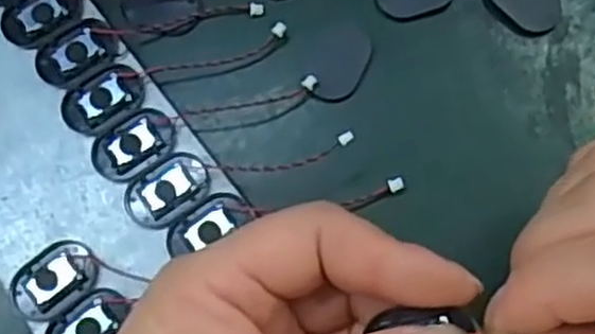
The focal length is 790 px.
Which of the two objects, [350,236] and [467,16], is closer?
[350,236]

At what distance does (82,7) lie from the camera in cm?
28.4

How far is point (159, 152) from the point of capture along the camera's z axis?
0.884 ft

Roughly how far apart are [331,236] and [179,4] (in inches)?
5.15

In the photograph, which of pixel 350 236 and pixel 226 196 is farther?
pixel 226 196

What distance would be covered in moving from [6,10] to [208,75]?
0.075 metres

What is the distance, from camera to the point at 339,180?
272mm

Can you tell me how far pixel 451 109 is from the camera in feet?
0.888

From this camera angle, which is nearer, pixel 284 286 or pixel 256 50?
pixel 284 286

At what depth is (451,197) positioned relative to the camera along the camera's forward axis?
0.267m

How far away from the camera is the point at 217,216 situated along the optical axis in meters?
0.261

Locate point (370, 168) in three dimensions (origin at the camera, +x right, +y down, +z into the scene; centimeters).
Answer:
(2.5, 0.0, 27.1)

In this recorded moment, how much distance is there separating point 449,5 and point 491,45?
2.1cm

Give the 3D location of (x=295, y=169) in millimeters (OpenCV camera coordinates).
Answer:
(-1, 1, 272)

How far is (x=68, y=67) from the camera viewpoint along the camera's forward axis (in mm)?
276

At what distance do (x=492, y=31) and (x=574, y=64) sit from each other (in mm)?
30

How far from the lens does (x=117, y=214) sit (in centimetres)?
26.6

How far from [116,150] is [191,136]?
25 mm

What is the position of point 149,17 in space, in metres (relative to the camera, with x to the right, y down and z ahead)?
(-0.053, -0.054, 0.285)

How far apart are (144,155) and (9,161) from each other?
4.6cm

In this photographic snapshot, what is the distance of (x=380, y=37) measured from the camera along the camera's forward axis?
27.8 cm
